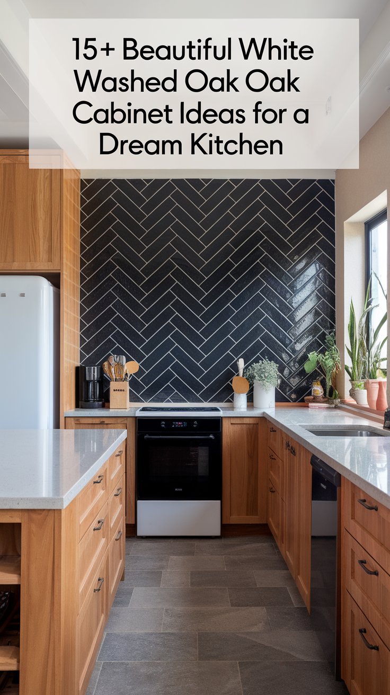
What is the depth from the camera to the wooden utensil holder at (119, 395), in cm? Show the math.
Edges: (119, 381), (119, 409)
Real size across the view ≈ 21.3 cm
Size in pixels = 409 − 381 = 28 px
Focal length ≈ 500 px
Depth = focal length × real size ÷ size in pixels = 500 × 21.3 ÷ 28 = 380.4 cm
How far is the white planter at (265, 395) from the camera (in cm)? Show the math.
Edges: (261, 382), (261, 409)
Real size across the view ≈ 20.6 cm
Size in pixels = 409 − 382 = 27 px
Depth = focal length × real size ÷ size in pixels = 500 × 20.6 ÷ 27 = 381.5 cm
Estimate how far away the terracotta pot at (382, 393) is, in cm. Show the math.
Edges: (381, 378), (381, 411)
Real size across the view ≈ 20.5 cm
Size in pixels = 411 − 378 = 33 px
Depth = focal length × real size ÷ size in pixels = 500 × 20.5 ÷ 33 = 310.6 cm
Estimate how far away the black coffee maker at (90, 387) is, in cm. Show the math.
Edges: (90, 366), (91, 408)
Real size across the view ≈ 32.7 cm
Size in pixels = √((91 − 90)² + (408 − 366)²) = 42 px
Depth = focal length × real size ÷ size in pixels = 500 × 32.7 ÷ 42 = 389.3 cm
